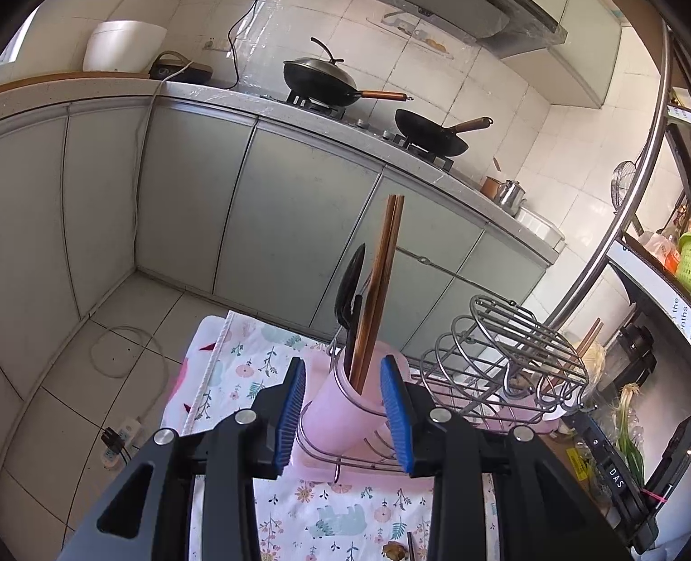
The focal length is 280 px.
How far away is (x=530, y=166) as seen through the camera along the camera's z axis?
1.184 m

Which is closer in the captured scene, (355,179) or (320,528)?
(320,528)

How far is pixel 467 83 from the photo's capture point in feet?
3.458

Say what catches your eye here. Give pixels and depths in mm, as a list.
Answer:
- lid (330, 67): 793 mm

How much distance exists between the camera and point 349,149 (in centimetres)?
74.6

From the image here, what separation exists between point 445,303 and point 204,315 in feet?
3.073

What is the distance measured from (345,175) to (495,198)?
2.496 feet

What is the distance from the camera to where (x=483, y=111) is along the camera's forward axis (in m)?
1.126

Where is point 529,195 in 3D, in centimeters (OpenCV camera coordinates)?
(93.3, -44.4, 115.5)

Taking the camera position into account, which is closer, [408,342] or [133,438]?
[133,438]

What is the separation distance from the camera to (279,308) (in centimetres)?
104.4

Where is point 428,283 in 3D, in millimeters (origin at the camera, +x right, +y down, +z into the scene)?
(301, 10, 982)

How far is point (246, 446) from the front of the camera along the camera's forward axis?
0.210ft

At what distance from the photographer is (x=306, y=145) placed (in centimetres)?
73.7

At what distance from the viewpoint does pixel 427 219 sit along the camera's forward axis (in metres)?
0.854

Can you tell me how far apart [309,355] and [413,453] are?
32.2cm

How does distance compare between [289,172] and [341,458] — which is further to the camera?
[289,172]

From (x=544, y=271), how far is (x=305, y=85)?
1.175 metres
